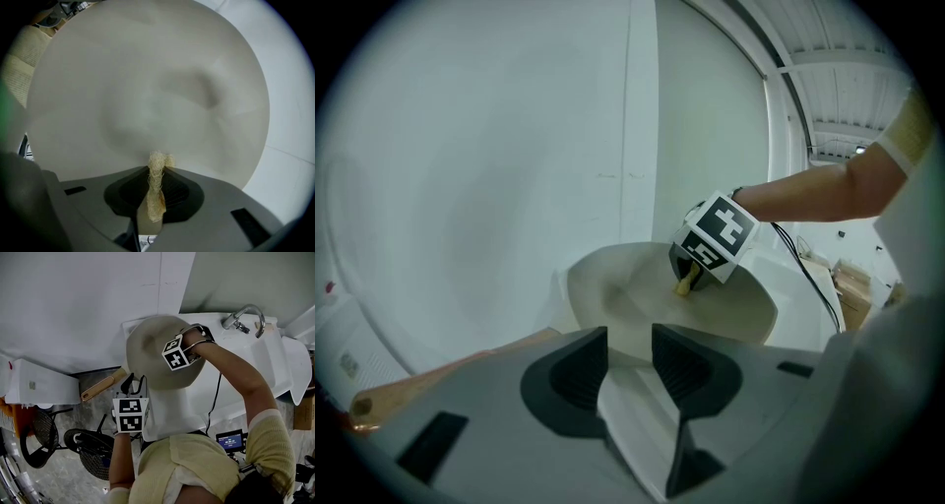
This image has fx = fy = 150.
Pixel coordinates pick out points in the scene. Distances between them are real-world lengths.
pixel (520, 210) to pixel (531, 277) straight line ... 149 mm
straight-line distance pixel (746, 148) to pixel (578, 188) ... 1123 mm
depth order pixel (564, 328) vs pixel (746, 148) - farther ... pixel (746, 148)
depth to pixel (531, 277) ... 294 mm
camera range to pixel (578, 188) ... 283 mm
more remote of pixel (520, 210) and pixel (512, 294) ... pixel (512, 294)
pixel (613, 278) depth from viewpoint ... 318 mm
